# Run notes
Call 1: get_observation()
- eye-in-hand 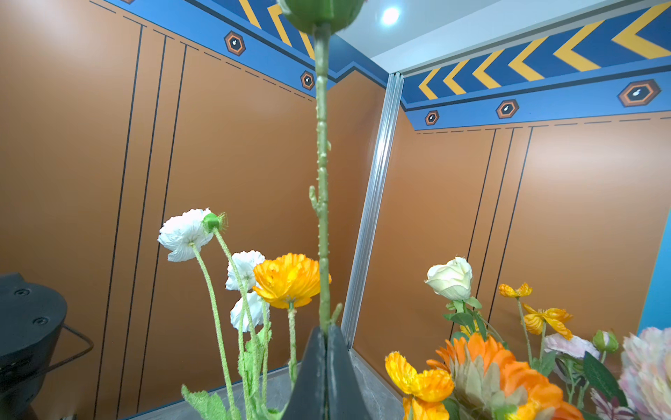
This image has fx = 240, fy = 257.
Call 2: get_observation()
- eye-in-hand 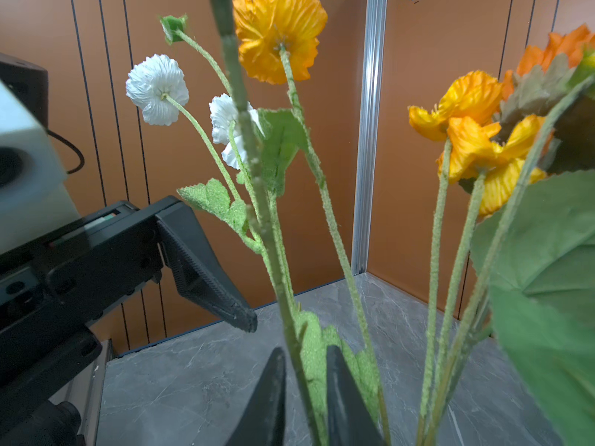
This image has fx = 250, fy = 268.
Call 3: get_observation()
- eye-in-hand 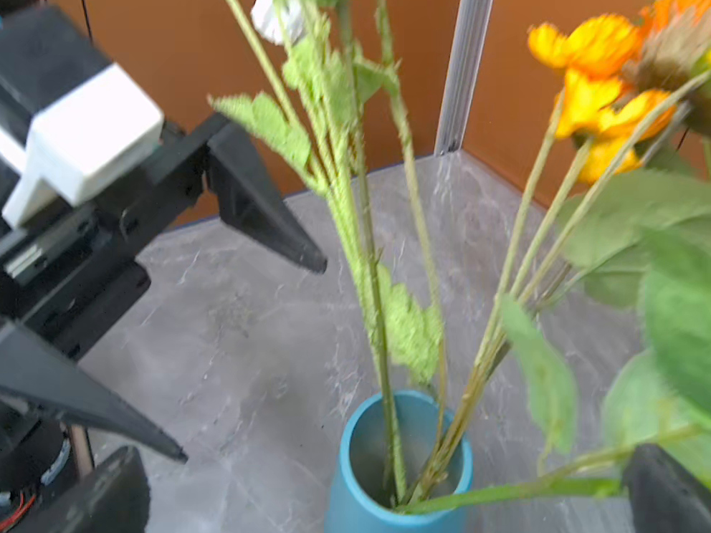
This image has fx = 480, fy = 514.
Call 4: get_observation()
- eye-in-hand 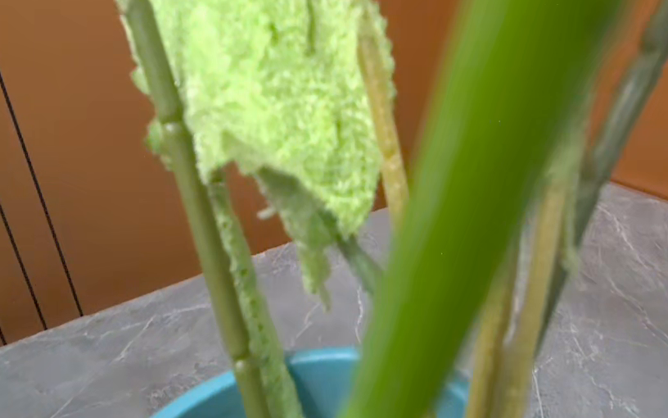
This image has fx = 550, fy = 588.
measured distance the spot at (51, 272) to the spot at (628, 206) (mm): 631
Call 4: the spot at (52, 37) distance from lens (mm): 541
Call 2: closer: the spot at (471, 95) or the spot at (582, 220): spot at (582, 220)
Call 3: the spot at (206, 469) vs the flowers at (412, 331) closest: flowers at (412, 331)
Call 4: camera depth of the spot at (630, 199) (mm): 613
